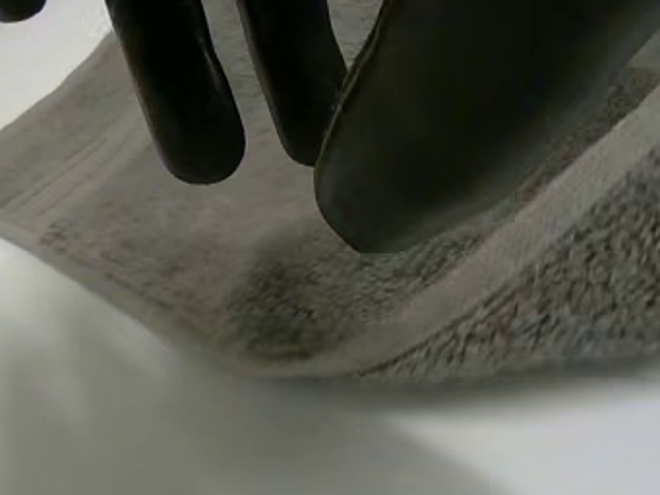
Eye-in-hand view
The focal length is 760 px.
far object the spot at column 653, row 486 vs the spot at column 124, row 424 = The spot at column 124, row 424
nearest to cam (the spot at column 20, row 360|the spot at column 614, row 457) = The spot at column 614, row 457
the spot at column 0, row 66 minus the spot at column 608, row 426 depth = 31.6 centimeters
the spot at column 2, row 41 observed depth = 53.2 centimeters
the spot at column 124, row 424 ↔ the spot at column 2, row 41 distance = 43.4 centimeters
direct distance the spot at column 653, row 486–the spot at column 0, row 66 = 46.4 centimeters
